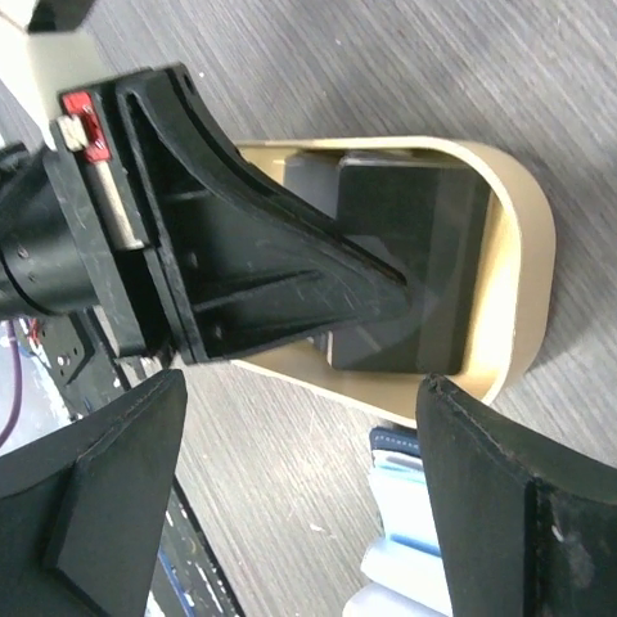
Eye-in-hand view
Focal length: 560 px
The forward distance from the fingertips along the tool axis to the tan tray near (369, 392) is 3 cm.
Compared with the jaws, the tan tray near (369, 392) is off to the right.
